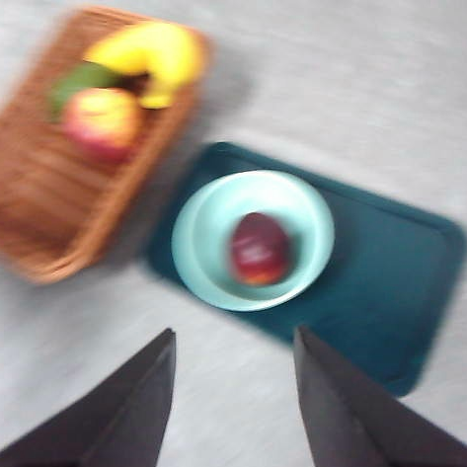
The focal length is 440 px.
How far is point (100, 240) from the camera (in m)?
0.39
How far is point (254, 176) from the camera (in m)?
0.39
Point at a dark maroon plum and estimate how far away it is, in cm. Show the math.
Position in the image: (260, 248)
Opposite edges: (260, 213), (260, 284)
Size in pixels = 284 - 213 = 71 px
True size ≈ 5.8 cm
Depth = focal length × true size / size in pixels = 440 × 5.8 / 71 = 35.9 cm
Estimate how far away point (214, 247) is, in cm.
39.6
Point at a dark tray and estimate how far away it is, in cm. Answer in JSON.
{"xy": [383, 297], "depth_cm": 37.3}
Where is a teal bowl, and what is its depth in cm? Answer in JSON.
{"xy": [206, 232], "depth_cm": 39.0}
